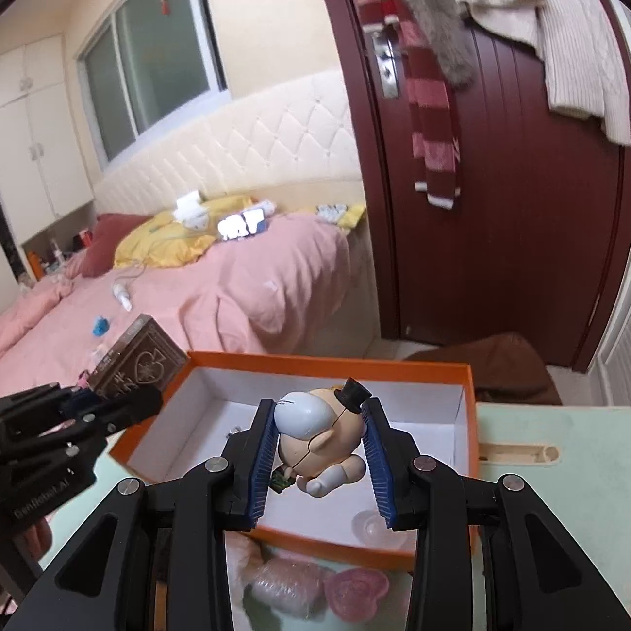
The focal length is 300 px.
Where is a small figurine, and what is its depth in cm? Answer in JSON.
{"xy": [320, 425], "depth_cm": 10.0}
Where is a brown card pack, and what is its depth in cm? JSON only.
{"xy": [144, 356], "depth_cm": 15.8}
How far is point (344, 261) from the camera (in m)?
0.75
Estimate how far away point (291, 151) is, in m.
0.80
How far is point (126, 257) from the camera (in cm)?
97.3
